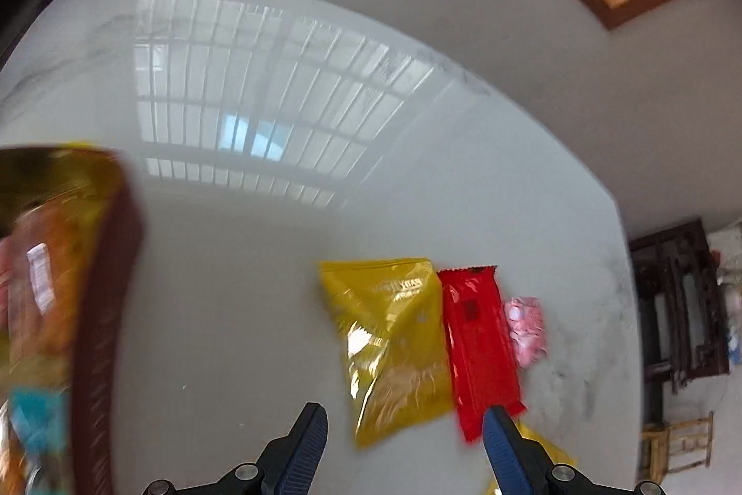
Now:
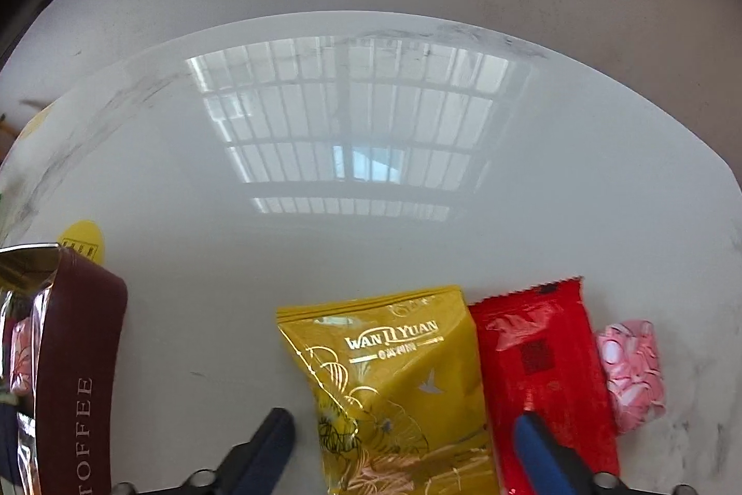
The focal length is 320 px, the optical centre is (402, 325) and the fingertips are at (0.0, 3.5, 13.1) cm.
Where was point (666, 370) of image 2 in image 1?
[547, 331]
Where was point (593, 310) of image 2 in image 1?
[501, 287]
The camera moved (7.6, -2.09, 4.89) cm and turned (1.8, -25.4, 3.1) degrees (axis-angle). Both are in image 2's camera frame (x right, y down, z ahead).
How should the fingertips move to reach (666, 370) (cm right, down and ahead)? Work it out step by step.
Match in image 1: (547, 331)
Lens distortion: too large to triangulate
Depth ≈ 13.8 cm
Right of the camera ≈ 15.4 cm
Down from the camera ≈ 2.6 cm
Offset = (right, down, depth) - fingertips = (15.4, 2.6, 13.8) - (0.0, 3.5, 13.1) = (15.4, -0.9, 0.7) cm
Would the fingertips close on that exact spot? no
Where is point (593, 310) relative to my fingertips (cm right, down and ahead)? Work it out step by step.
Match in image 1: (501, 287)
Lens distortion: too large to triangulate
Depth ≈ 14.1 cm
Right of the camera ≈ 9.7 cm
Down from the camera ≈ -0.8 cm
Offset = (right, down, depth) - fingertips = (9.7, -0.8, 14.1) - (0.0, 3.5, 13.1) = (9.7, -4.3, 1.0) cm
Would the fingertips close on that exact spot? no
